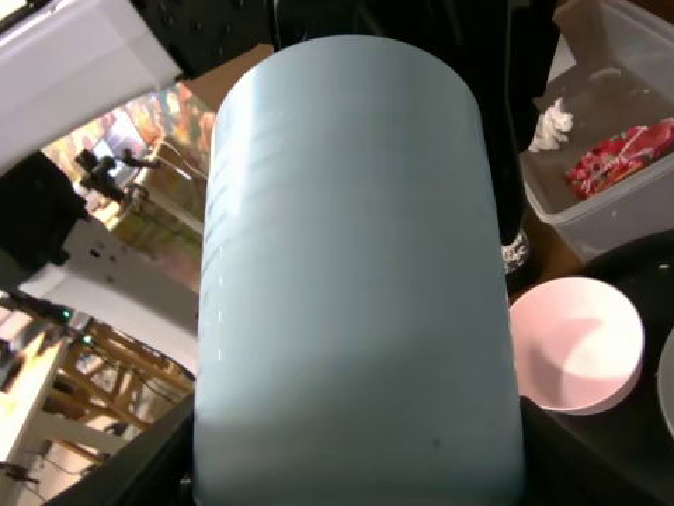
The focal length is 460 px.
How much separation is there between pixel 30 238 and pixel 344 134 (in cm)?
33.5

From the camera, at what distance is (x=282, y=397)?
0.074 metres

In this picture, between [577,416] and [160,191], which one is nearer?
[577,416]

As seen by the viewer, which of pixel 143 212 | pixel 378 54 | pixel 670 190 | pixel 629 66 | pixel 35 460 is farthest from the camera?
pixel 143 212

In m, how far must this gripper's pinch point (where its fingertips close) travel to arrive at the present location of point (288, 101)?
0.067

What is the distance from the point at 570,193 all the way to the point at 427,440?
1.686ft

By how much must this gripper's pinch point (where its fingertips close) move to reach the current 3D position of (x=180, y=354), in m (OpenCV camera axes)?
(-0.152, 0.062, 0.342)

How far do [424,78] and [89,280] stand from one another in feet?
1.143

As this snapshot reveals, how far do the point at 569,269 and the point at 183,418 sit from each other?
0.454 meters

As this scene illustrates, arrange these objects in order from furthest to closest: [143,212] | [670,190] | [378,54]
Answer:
1. [143,212]
2. [670,190]
3. [378,54]

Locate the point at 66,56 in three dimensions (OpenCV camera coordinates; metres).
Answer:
(-0.140, -0.101, 0.240)

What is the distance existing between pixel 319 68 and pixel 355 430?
2.82 inches

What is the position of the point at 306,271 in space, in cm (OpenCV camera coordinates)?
(-0.5, 0.3, 8.0)

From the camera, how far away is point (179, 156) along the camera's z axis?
2447 millimetres

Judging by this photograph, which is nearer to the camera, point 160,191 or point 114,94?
point 114,94

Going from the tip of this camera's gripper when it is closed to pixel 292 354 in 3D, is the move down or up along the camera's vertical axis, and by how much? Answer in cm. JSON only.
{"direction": "up", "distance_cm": 1.8}

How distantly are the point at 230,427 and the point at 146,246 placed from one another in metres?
2.405

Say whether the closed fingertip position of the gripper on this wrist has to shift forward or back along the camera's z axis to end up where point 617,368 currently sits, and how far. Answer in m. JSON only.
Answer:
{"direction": "forward", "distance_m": 0.253}

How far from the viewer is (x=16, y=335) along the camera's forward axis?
148.0 cm

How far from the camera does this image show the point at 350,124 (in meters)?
0.090

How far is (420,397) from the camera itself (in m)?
0.073

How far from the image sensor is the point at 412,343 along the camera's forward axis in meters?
0.075

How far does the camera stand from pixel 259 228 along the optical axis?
0.087 meters

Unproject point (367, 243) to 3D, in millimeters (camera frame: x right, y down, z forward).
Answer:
(5, -2, 81)

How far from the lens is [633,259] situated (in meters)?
0.405

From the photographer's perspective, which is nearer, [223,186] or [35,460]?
[223,186]

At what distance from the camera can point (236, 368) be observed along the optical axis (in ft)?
0.261
